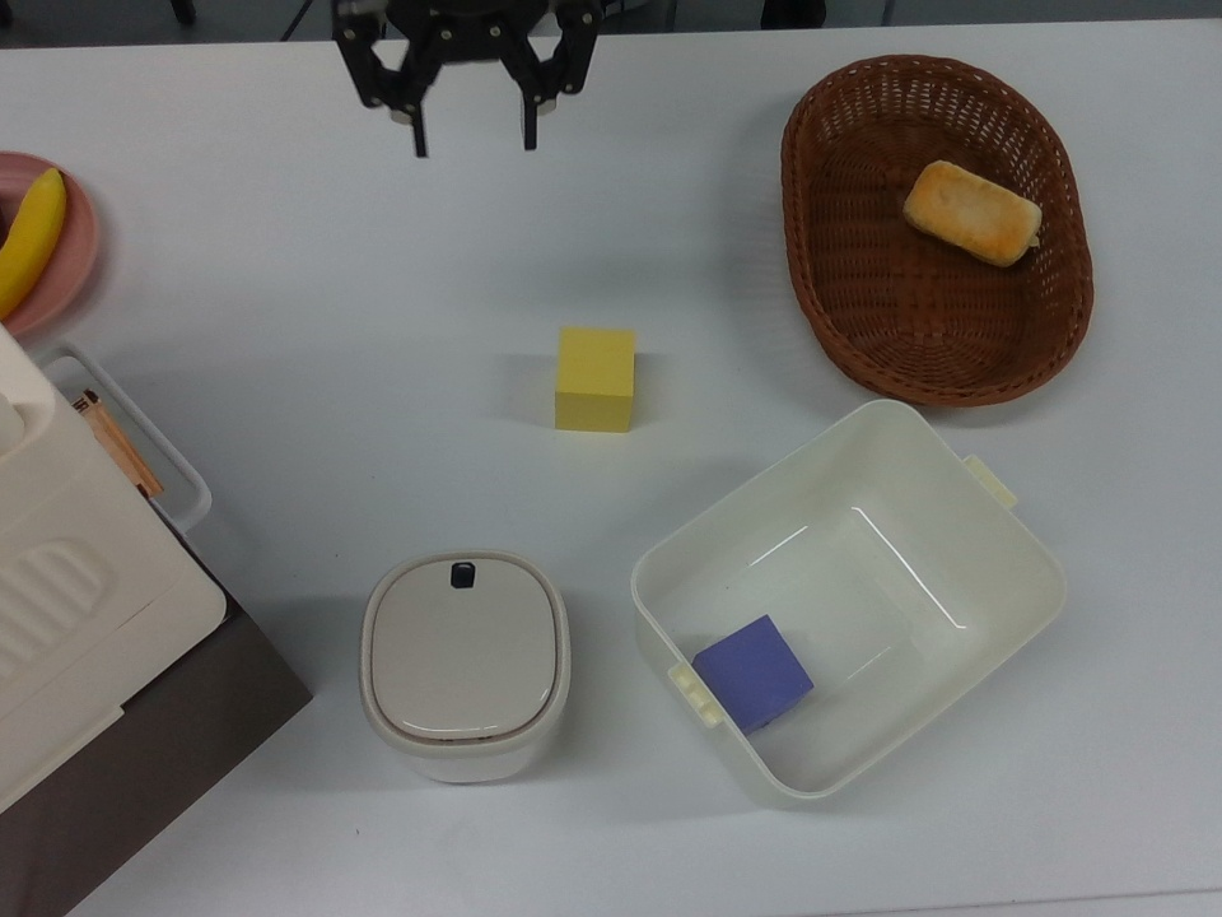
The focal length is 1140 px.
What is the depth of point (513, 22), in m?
0.587
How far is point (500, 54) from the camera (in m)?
0.598
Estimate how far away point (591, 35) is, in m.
0.601
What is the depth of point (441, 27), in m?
0.576
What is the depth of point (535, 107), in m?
0.649
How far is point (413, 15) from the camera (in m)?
0.575
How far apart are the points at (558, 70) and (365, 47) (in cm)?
10.7
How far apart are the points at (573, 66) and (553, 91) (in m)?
0.024
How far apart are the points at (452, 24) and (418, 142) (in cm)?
8.9
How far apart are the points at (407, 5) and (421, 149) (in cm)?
10.3
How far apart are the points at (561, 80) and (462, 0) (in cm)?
9.8
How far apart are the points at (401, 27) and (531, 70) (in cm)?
7.3
